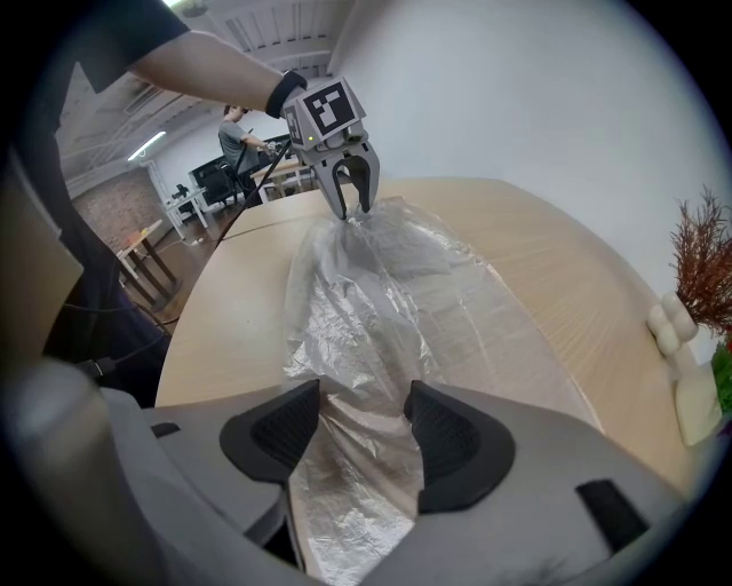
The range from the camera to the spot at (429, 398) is 2.9 in.
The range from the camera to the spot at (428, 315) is 5.7 in.
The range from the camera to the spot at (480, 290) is 6.3 in.
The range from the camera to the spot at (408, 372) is 4.5 in.
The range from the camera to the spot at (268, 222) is 12.4 in.
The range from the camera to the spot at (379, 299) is 6.3 in.
